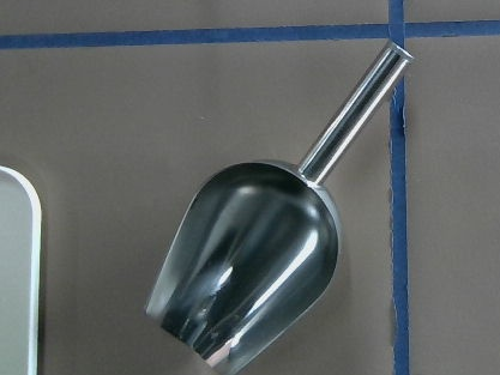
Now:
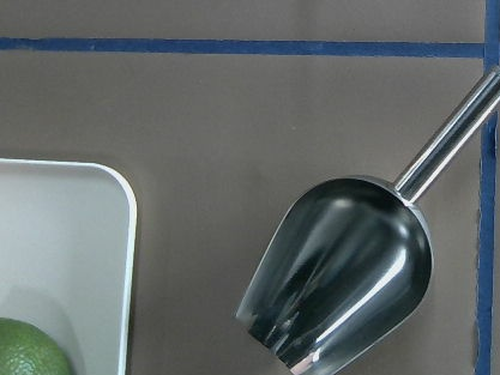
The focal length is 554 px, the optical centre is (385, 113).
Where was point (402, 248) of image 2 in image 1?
[313, 230]
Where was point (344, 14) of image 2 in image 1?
[248, 0]
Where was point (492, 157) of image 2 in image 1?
[401, 136]
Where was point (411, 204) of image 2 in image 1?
[316, 185]
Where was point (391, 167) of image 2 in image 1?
[299, 150]
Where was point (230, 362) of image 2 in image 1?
[147, 360]
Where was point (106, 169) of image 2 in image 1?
[6, 170]
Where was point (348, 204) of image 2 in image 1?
[254, 189]
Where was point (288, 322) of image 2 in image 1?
[202, 313]
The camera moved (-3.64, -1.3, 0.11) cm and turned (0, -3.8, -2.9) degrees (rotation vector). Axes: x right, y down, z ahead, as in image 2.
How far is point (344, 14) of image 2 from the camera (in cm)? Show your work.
Match in image 1: (248, 0)
Lens distortion: small
Corrected for the turn = (248, 0) rotated by (0, 3.8, 2.9) degrees = (292, -4)
Shift in x = 292 - 344 = -52 px
Pixels from centre = 292 - 385 = -93 px
Depth = (focal length * move right - pixels from centre * move ahead) / shift = (554 * (-3.64) - (-93) * 0.11) / (-52) = (-2016.56 - (-10.23)) / (-52) = -2006.33 / (-52) = 38.6 cm
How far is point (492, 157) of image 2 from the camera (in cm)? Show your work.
Match in image 1: (401, 136)
Lens distortion: small
Corrected for the turn = (401, 136) rotated by (0, 3.8, 2.9) degrees = (437, 138)
Shift in x = 437 - 492 = -55 px
Pixels from centre = 437 - 385 = 52 px
Depth = (focal length * move right - pixels from centre * move ahead) / shift = (554 * (-3.64) - 52 * 0.11) / (-55) = (-2016.56 - 5.72) / (-55) = -2022.28 / (-55) = 36.8 cm
